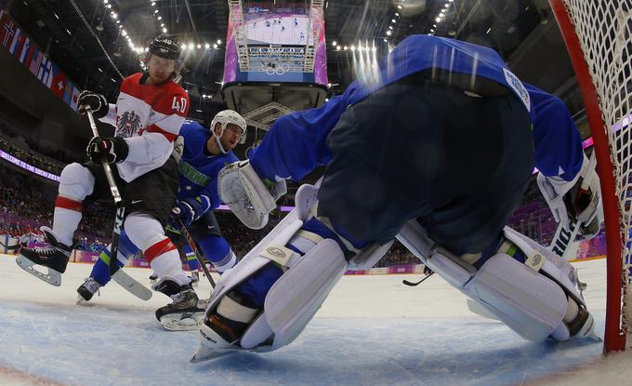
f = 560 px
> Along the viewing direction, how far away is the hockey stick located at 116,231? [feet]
10.9 feet
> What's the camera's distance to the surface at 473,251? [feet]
6.4 feet
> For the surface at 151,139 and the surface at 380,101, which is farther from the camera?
the surface at 151,139
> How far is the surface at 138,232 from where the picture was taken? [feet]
9.8 feet
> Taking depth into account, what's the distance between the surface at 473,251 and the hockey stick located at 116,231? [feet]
7.3 feet
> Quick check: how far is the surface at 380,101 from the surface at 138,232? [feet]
5.7 feet
